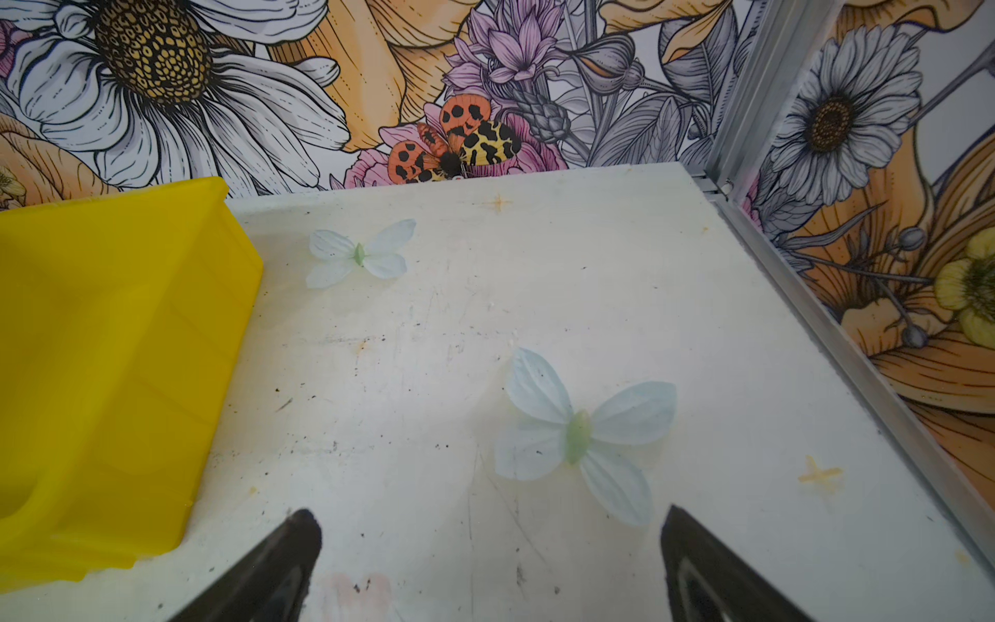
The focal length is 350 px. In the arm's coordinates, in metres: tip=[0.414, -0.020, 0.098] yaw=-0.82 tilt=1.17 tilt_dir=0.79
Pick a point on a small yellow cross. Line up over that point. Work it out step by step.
Small yellow cross: pixel (816, 476)
Spot straight below the gripper: (501, 574)
Offset right in the image ≈ 0.165 m
Offset up in the image ≈ 0.038 m
Image right, in the arm's axes = (cos(yaw), sin(yaw)) = (cos(-0.82), sin(-0.82)) = (0.682, -0.731)
Image up, in the arm's axes = (-sin(yaw), cos(yaw)) = (0.731, 0.682)
Move = offset right * image right + offset up * image up = 0.165 * (0.682, -0.731) + 0.038 * (0.731, 0.682) = (0.140, -0.095) m
Goal = tip + move = (0.414, -0.020) + (0.140, -0.095) = (0.554, -0.115) m
Distance to move = sqrt(0.140^2 + (-0.095)^2) = 0.169 m
Lined up to begin with (within 0.02 m)? 0.169 >= 0.02, so no
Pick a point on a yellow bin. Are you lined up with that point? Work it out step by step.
Yellow bin: pixel (132, 273)
Spot straight below the gripper: (501, 574)
Offset right in the image ≈ -0.303 m
Offset up in the image ≈ 0.201 m
Image right, in the arm's axes = (cos(yaw), sin(yaw)) = (cos(-0.82), sin(-0.82)) = (0.682, -0.731)
Image up, in the arm's axes = (-sin(yaw), cos(yaw)) = (0.731, 0.682)
Move = offset right * image right + offset up * image up = -0.303 * (0.682, -0.731) + 0.201 * (0.731, 0.682) = (-0.060, 0.359) m
Goal = tip + move = (0.414, -0.020) + (-0.060, 0.359) = (0.354, 0.339) m
Distance to move = sqrt((-0.060)^2 + 0.359^2) = 0.364 m
Lined up (within 0.02 m)? 0.364 >= 0.02, so no
